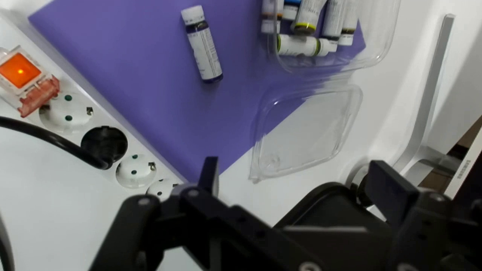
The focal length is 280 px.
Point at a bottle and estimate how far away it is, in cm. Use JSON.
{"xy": [200, 37], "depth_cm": 28.0}
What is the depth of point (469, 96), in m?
0.608
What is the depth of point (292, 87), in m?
0.383
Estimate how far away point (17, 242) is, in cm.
29.1
